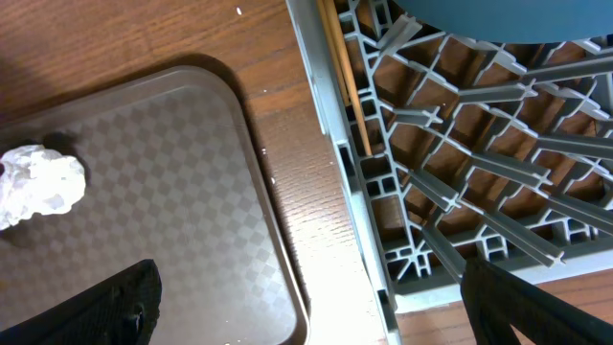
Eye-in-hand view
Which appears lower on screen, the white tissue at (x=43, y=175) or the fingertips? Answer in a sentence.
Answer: In the image, the fingertips appear lower than the white tissue at (x=43, y=175).
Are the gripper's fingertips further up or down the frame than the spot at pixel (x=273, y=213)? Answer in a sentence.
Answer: The gripper's fingertips are further down in the frame.
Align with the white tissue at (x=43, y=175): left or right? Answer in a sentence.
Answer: With the gripper as reference, the white tissue at (x=43, y=175) sits to the left.
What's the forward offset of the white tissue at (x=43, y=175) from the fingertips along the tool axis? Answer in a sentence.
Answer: The gripper's remaining advance to be level with the white tissue at (x=43, y=175) is 176 millimetres.
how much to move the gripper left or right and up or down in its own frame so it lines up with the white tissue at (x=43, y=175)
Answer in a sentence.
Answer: The in-plane displacement from the gripper axis to the white tissue at (x=43, y=175) amounts to 235 millimetres left and 47 millimetres down.
